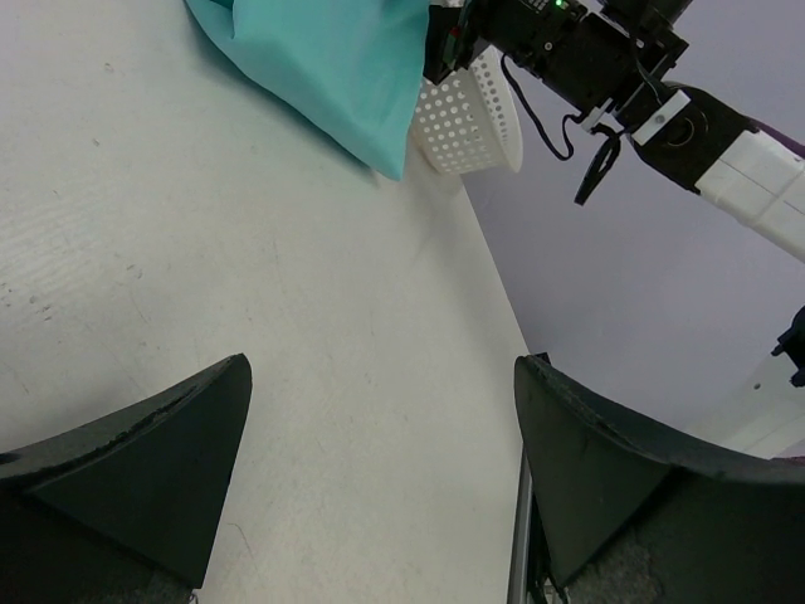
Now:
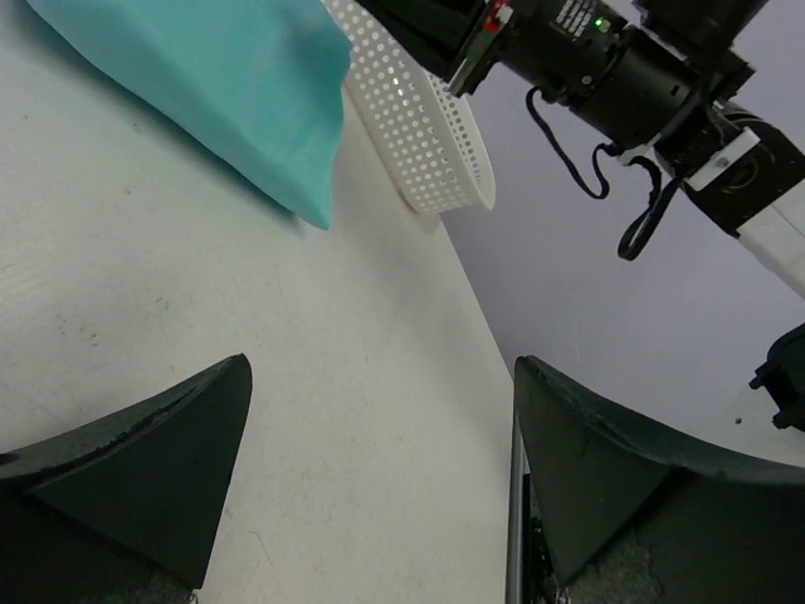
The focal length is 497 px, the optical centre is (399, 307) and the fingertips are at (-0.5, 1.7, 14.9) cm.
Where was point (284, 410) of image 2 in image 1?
[276, 390]
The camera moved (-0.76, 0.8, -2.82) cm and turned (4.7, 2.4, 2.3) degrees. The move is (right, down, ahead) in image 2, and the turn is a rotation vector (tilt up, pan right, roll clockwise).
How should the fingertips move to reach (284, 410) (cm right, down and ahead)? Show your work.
In image 1: (276, 390)
Lens distortion: small
Corrected for the turn = (276, 390) rotated by (-4.7, -2.4, -2.3) degrees = (256, 439)
Shift in y = 439 - 410 = 29 px
Pixels from centre = 439 - 307 = 132 px
Depth = (focal length · move down - pixels from centre · move ahead) / shift = (497 · 0.8 - 132 · (-2.82)) / 29 = (397.6 - (-372.24)) / 29 = 769.84 / 29 = 26.5 cm
Right of the camera = (x - centre x) · depth / focal length = (284 - 399) · 26.5 / 497 = -6.1 cm
Down from the camera = (y - centre y) · depth / focal length = (410 - 307) · 26.5 / 497 = 5.5 cm
From the fingertips = (right, down, depth) - fingertips = (-6.1, 5.5, 26.5) - (-0.5, 1.7, 14.9) = (-5.6, 3.8, 11.6) cm
Would the fingertips close on that exact spot? no
